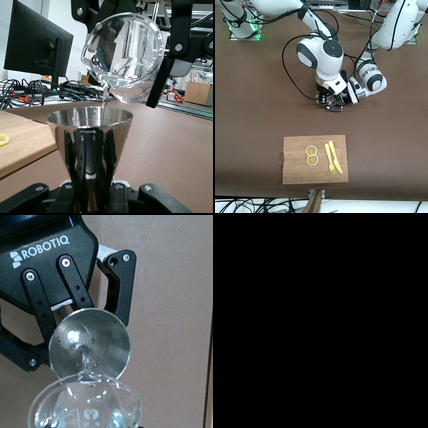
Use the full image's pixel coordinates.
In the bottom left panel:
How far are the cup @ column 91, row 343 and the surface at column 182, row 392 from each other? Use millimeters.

approximately 192 millimetres

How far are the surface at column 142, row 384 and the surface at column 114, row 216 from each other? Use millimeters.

approximately 180 millimetres

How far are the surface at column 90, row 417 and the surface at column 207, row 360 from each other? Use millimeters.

approximately 220 millimetres

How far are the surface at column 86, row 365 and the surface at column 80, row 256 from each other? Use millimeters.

approximately 67 millimetres

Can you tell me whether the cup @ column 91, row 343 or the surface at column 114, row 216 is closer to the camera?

the cup @ column 91, row 343

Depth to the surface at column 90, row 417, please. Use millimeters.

approximately 131 millimetres

